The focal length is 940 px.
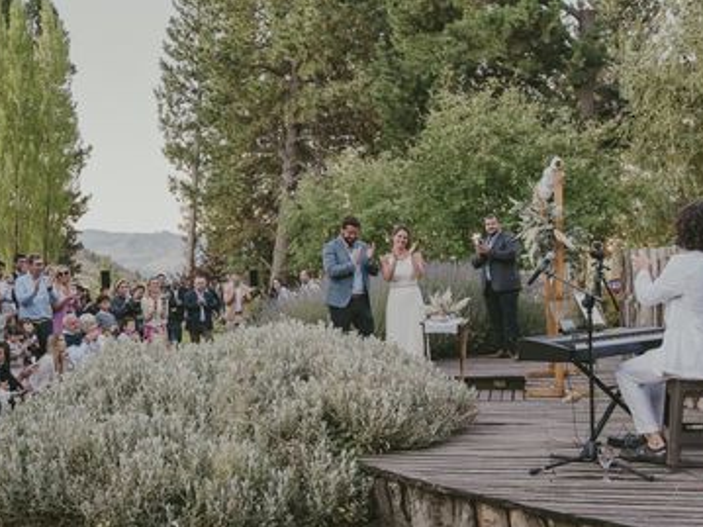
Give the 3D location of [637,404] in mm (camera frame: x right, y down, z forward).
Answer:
(1744, 865, 5975)

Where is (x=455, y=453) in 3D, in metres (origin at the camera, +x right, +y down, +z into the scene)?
(0.71, 1.31, 6.61)

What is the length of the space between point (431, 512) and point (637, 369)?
1.52 m

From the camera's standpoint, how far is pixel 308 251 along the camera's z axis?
27.2 meters

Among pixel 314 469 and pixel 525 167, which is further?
pixel 525 167

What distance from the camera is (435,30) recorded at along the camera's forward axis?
1295 inches

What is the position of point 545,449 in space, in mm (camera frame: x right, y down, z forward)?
(1339, 1295, 6719)

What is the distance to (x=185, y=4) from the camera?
46.7m

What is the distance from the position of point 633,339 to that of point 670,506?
1.44m

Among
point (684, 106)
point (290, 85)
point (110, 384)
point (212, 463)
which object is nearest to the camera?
point (212, 463)

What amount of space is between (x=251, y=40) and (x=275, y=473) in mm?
33254

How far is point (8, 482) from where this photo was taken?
6058 millimetres

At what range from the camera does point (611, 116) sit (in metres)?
32.6

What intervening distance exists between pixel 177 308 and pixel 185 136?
1141 inches

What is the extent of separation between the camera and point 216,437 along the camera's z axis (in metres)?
6.24

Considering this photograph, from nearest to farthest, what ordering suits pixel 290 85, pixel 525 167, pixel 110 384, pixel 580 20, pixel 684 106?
1. pixel 110 384
2. pixel 525 167
3. pixel 684 106
4. pixel 580 20
5. pixel 290 85

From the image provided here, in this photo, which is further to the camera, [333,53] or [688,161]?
[333,53]

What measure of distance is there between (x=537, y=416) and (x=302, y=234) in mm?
20496

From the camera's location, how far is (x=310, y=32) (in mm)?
34420

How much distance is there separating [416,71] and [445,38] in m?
1.44

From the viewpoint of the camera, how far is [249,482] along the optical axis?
5.81m

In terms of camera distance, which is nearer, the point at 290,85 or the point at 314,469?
the point at 314,469

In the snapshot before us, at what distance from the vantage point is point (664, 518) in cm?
469
